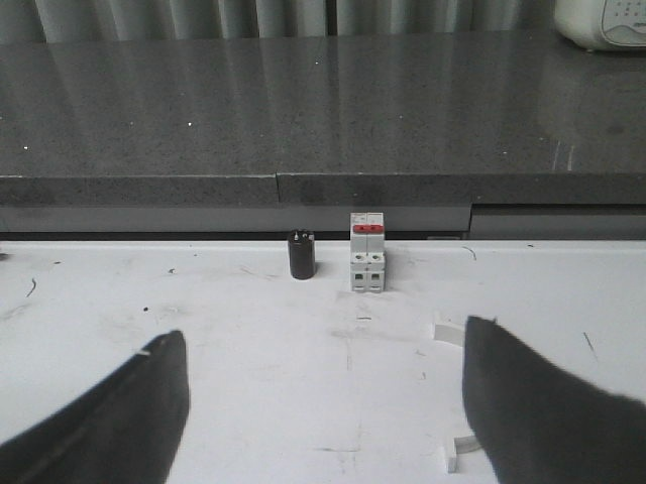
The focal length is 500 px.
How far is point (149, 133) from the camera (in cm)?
68.6
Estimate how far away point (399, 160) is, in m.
0.579
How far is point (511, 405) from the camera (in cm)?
9.3
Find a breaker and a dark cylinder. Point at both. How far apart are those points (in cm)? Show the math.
Breaker: at (366, 226), depth ≈ 51.6 cm
Dark cylinder: at (299, 239), depth ≈ 54.1 cm
Difference in the image plane ≈ 7.3 cm
Depth difference = 54.1 - 51.6 = 2.5 cm
Straight-line distance = sqrt(difference in the image plane^2 + depth difference^2) = sqrt(7.3^2 + 2.5^2) = 7.7 cm
